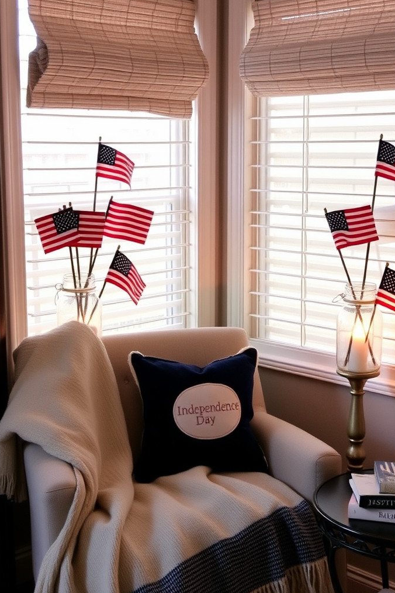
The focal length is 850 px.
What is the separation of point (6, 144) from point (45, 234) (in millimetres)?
314

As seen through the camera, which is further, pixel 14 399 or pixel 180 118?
pixel 180 118

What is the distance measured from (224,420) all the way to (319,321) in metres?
0.64

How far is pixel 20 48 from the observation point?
277 cm

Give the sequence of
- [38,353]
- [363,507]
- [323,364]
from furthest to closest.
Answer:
[323,364]
[38,353]
[363,507]

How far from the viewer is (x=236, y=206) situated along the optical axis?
10.7 feet

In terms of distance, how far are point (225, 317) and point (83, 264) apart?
685 millimetres

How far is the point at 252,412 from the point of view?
2.70 m

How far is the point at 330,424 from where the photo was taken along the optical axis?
302 cm

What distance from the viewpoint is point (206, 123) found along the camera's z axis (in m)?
3.27

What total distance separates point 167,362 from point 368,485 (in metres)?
0.80

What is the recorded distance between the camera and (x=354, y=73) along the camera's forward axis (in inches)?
108

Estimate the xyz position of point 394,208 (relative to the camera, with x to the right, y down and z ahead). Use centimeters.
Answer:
(64, -29, 276)

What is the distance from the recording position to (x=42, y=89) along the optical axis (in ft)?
9.06

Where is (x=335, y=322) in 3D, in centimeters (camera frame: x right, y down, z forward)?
(50, 9, 304)

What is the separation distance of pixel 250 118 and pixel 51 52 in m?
0.81

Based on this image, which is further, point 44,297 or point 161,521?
point 44,297

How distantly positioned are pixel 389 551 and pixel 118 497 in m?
0.74

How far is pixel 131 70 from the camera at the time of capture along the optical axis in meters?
2.95

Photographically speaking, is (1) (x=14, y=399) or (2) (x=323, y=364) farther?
(2) (x=323, y=364)

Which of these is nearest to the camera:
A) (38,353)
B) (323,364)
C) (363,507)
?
(363,507)

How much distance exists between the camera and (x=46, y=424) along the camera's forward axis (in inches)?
91.9

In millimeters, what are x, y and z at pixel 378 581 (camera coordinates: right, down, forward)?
(623, 977, 2863)
